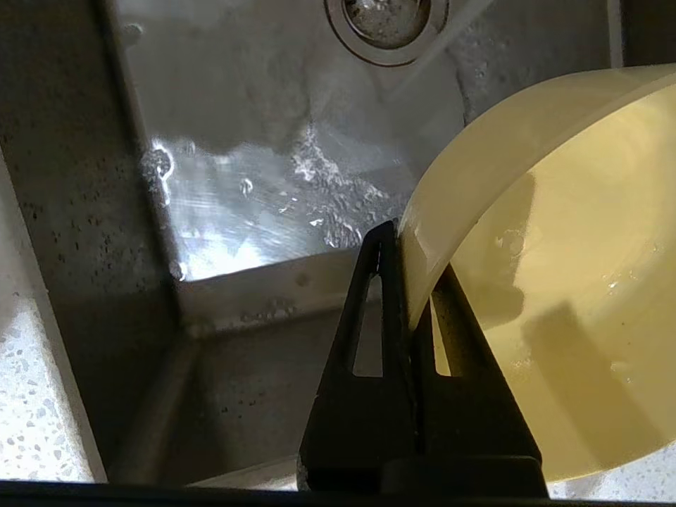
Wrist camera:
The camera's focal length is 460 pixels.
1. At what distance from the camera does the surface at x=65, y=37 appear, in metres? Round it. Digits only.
0.29
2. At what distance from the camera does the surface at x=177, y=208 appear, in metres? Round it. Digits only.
0.41
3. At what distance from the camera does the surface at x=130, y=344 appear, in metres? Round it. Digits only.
0.29
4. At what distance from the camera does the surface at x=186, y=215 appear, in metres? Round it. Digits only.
0.41
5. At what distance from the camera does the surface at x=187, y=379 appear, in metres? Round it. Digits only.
0.36
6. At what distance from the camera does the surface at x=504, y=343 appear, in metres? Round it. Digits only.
0.18
